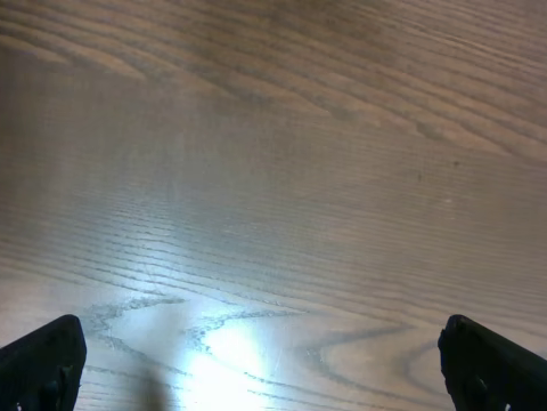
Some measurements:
What is the distance between the camera and the surface at <433, 164>? Give it in mm.
about 352 mm
Check whether the distance from the camera to the surface at <499, 178> is below 500 mm.
yep
Find the distance between the surface at <259, 275> and the camera. Give it in mm.
about 339 mm
The surface at <105, 75> — depth? Give it in mm.
about 296 mm
How far off is the surface at <125, 283> from the surface at <259, 275>? Give it in mm.
about 118 mm
